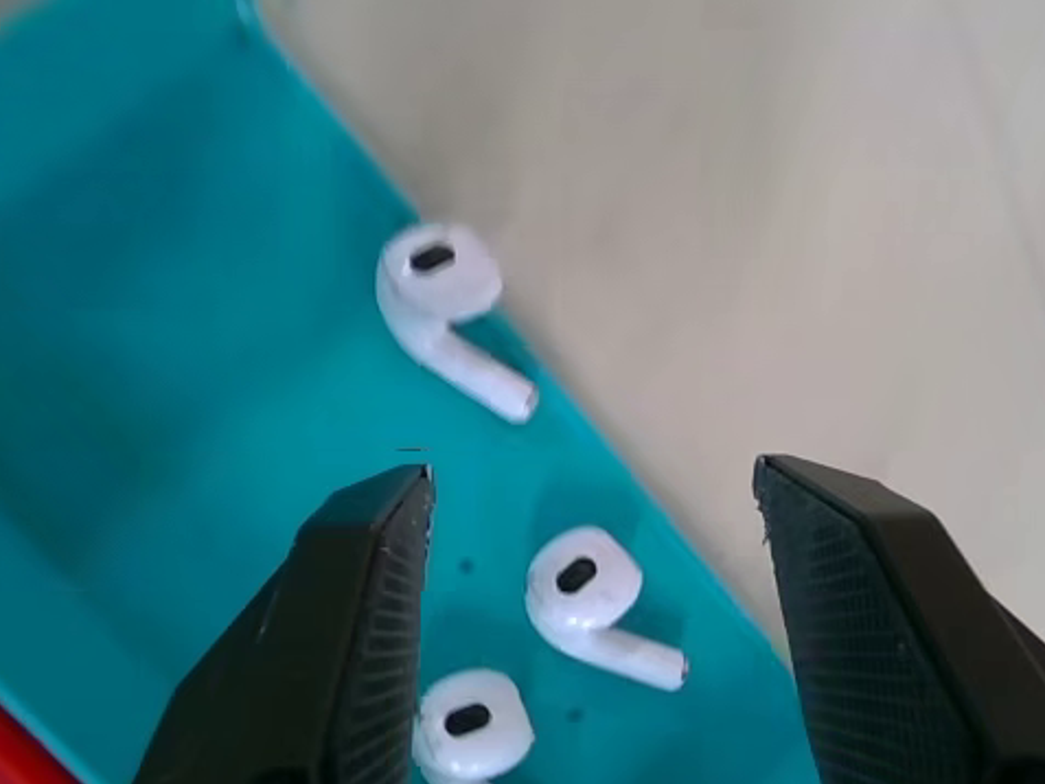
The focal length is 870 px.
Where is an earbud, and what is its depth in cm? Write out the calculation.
Position in the image: (583, 579)
Edge pixels: (557, 539), (627, 675)
Apparent span = sqrt((627 - 557)^2 + (675 - 539)^2) = 153 px
True span ≈ 3.0 cm
Depth = focal length * true span / apparent span = 870 * 3.0 / 153 = 17.1 cm
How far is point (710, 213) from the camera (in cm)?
18.3
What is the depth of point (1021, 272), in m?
0.196
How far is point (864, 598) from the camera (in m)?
0.073
